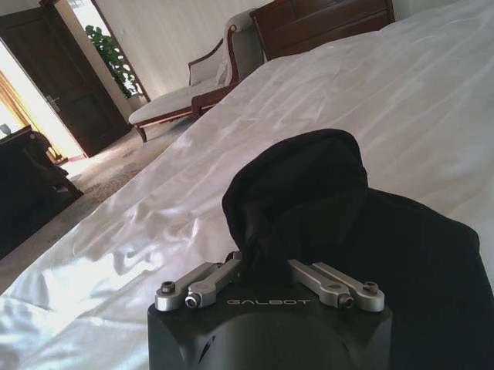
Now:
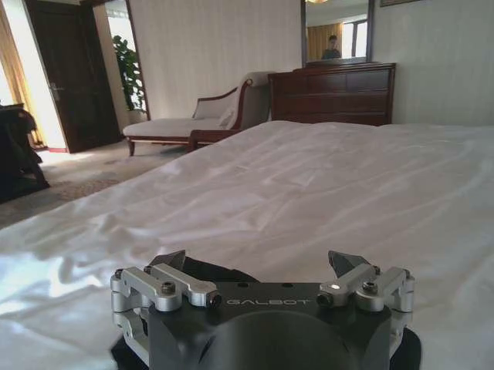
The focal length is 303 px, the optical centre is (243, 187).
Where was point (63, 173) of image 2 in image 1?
[90, 177]
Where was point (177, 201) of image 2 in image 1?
[197, 172]
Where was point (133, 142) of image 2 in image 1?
[142, 127]
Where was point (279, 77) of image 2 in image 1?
[262, 12]
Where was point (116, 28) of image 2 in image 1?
[84, 18]
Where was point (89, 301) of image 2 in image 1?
[147, 283]
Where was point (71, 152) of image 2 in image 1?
[89, 156]
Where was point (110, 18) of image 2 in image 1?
[75, 9]
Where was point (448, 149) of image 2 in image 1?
[461, 30]
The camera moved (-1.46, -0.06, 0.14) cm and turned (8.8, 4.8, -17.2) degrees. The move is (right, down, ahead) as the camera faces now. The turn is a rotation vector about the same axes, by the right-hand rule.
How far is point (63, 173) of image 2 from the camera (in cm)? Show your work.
Same point in image 1: (90, 177)
Lens distortion: small
Without the rotation = (90, 177) rotated by (-8.8, -4.8, 17.2) degrees = (61, 173)
Parallax in x = 61 - 63 = -2 px, too small to triangulate
Depth by eye ≈ 339.7 cm
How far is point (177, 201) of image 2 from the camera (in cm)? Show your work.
Same point in image 1: (197, 172)
Lens distortion: small
Without the rotation = (197, 172) rotated by (-8.8, -4.8, 17.2) degrees = (171, 201)
Parallax in x = 171 - 177 = -6 px, too small to triangulate
Depth by eye ≈ 66.9 cm
